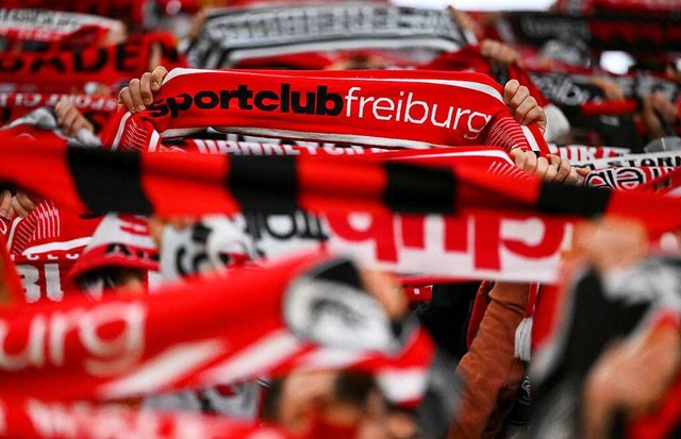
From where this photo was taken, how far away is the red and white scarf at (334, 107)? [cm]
342 cm
